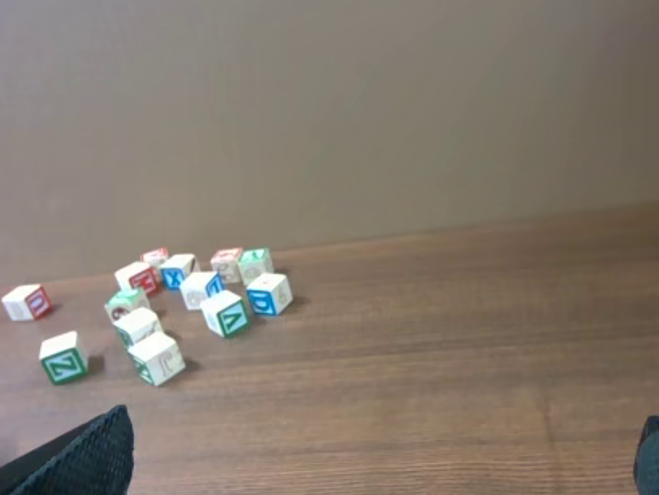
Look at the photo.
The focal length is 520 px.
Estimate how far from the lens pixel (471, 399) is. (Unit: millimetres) 358 millimetres
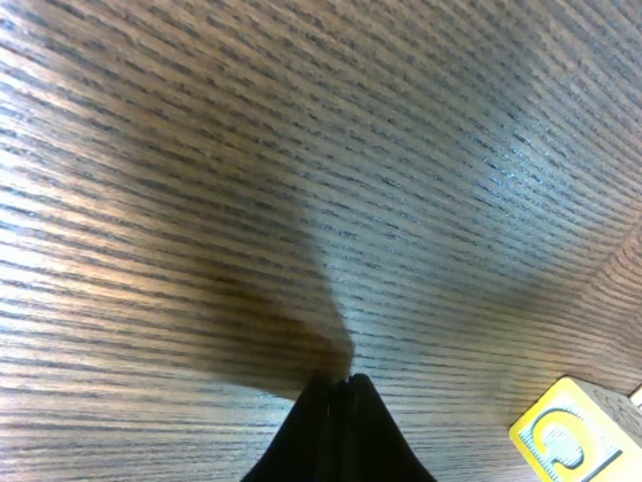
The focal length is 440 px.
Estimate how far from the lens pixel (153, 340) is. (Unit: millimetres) 76 millimetres
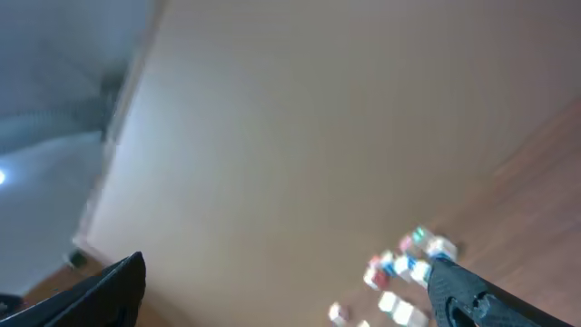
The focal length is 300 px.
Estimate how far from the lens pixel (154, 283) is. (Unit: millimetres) 1037 millimetres
